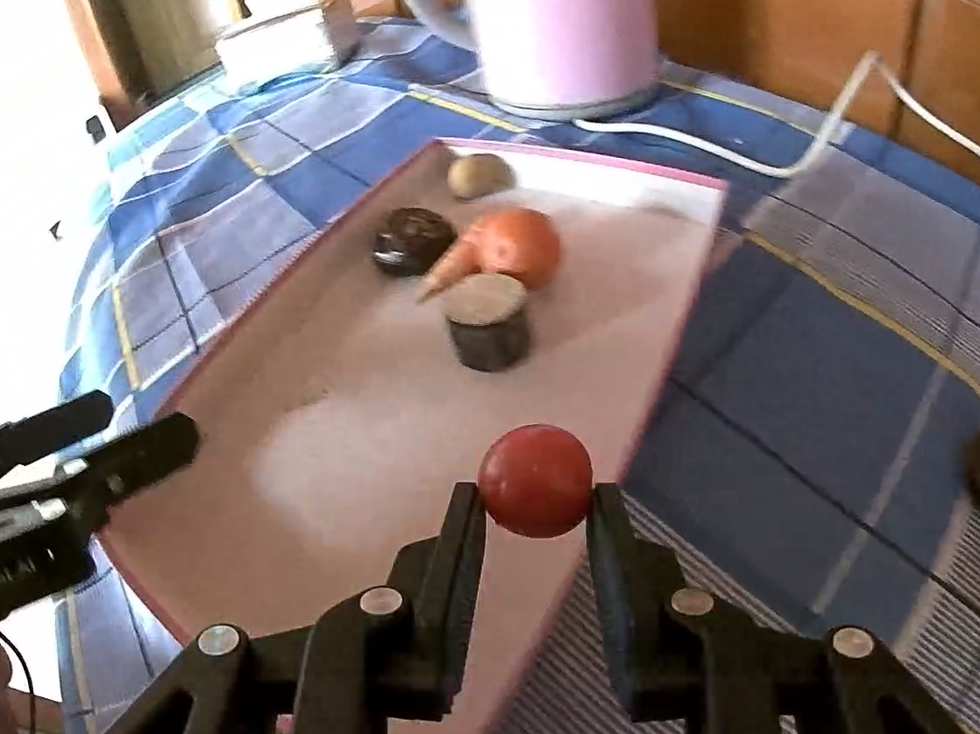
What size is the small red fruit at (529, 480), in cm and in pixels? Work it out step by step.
Real size ≈ 2.5 cm
Endpoints: (477, 480), (592, 480)
Size in the image = 592 - 477 = 115 px
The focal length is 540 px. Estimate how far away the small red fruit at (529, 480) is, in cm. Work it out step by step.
Distance from the camera = focal length × real size / size in the image = 540 × 2.5 / 115 = 11.7 cm
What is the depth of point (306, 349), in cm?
24.8
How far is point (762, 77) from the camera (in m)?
0.41
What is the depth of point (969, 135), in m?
0.30
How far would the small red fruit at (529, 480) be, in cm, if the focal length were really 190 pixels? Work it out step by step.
Distance from the camera = focal length × real size / size in the image = 190 × 2.5 / 115 = 4.1 cm
